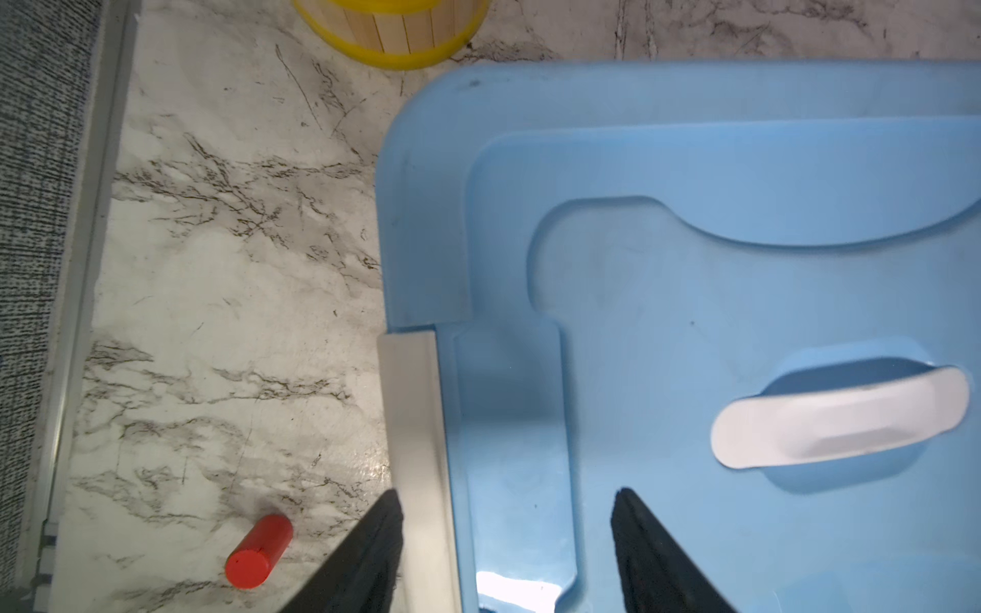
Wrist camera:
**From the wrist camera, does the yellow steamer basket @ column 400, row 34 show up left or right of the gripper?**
Left

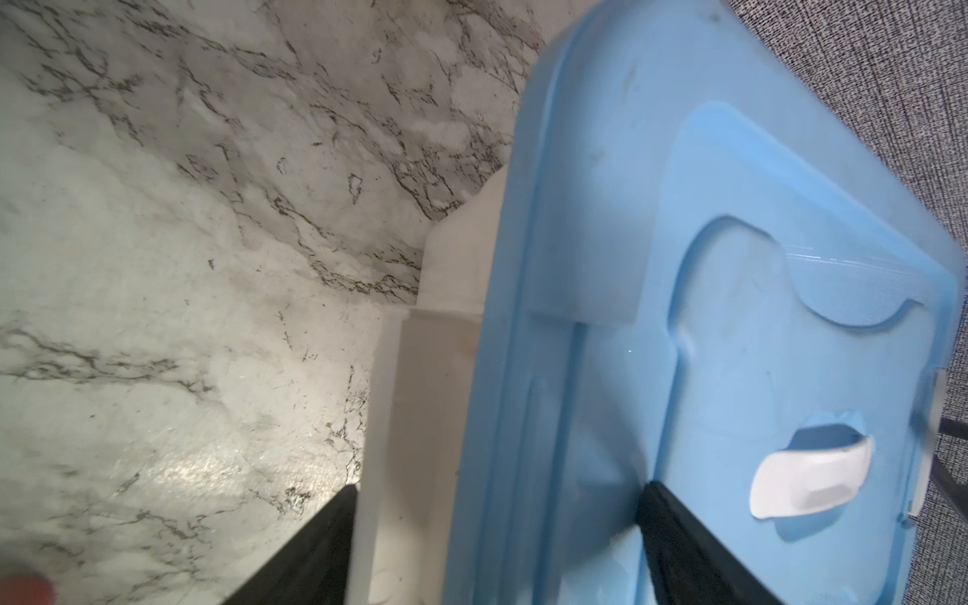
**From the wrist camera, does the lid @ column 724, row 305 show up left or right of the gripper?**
Right

